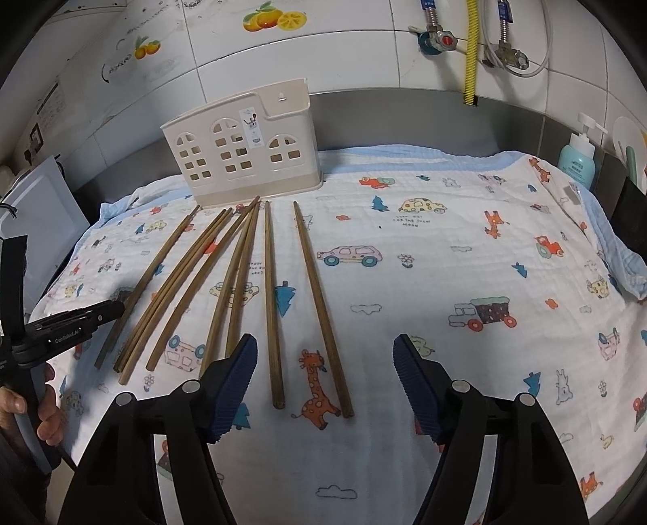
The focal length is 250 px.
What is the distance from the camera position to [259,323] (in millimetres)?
182

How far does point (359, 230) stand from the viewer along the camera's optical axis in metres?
0.239

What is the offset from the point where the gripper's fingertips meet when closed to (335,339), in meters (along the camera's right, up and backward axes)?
(0.007, -0.007, -0.036)

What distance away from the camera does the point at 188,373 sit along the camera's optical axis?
0.523 feet

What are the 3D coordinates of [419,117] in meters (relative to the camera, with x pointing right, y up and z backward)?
(0.156, 0.255, -0.323)

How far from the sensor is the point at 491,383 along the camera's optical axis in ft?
0.398

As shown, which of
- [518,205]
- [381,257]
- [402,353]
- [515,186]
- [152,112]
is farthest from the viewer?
[152,112]

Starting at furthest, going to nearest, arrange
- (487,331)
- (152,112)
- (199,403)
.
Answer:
(152,112) > (487,331) > (199,403)

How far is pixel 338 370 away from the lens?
14.9cm

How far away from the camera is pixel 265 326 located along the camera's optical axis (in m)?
0.179

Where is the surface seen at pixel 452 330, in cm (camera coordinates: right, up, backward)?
(9.0, -3.9, -15.3)

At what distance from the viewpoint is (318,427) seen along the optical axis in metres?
0.126

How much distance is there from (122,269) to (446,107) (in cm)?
55.4

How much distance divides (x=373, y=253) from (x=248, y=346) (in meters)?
0.147

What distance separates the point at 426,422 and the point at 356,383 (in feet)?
0.248

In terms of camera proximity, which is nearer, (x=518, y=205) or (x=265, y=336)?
(x=265, y=336)

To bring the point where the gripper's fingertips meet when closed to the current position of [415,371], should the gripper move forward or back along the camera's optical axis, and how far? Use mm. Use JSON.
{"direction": "back", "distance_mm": 44}

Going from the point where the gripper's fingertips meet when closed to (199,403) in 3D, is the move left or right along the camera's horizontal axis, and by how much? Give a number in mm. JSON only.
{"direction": "left", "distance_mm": 39}

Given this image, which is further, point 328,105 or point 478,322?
point 328,105

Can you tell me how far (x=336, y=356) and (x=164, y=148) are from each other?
47.6 centimetres

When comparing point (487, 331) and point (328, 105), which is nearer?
point (487, 331)

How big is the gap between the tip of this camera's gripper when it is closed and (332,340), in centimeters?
3.5

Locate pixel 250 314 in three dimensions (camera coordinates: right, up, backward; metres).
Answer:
(-0.057, -0.032, -0.188)

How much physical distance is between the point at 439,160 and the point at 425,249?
0.229 m

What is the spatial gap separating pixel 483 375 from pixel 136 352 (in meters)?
0.278

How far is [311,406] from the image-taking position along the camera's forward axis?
136 millimetres

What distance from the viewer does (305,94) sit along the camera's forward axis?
0.813ft
